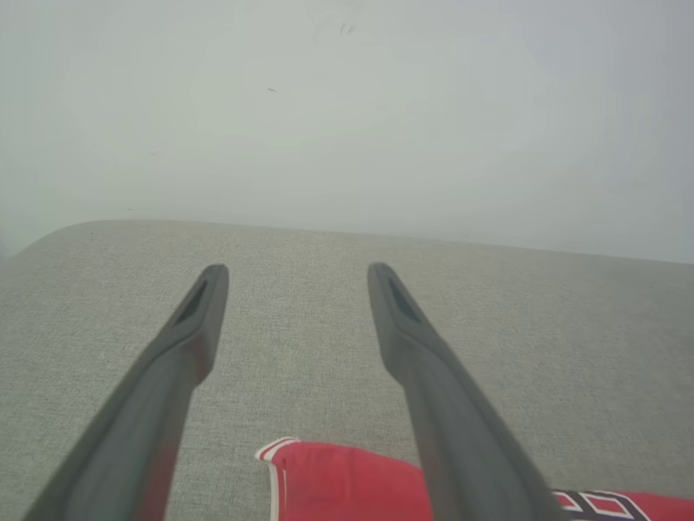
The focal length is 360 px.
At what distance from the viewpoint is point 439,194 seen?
2.110 ft

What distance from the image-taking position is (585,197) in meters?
0.657

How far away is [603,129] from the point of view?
597 mm

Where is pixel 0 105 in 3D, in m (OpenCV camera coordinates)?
(-0.611, -0.274, 0.536)

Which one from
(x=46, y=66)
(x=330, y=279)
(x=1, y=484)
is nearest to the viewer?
(x=1, y=484)

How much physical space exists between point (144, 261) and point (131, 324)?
4.37 inches

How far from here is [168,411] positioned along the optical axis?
0.208 feet

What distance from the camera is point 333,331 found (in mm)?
311

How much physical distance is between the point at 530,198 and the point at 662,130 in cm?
22.5

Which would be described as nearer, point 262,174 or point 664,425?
point 664,425

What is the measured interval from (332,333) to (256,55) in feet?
1.464

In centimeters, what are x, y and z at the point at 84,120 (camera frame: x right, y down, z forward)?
(-45.5, -24.3, 55.5)

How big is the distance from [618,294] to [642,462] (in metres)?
0.222

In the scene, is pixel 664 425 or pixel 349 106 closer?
pixel 664 425

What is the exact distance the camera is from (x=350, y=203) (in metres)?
0.644

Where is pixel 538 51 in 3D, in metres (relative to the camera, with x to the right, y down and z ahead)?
(0.281, -0.309, 0.530)

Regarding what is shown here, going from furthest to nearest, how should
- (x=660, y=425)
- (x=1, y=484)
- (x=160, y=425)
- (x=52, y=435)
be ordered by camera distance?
(x=660, y=425) > (x=52, y=435) > (x=1, y=484) > (x=160, y=425)

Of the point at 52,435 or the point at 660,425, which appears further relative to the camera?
the point at 660,425

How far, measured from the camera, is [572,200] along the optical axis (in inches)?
26.00

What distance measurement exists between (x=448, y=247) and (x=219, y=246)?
0.294 meters

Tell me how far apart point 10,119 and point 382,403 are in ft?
2.547

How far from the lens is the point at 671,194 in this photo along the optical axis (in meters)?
0.657

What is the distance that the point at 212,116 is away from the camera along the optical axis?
0.558 m
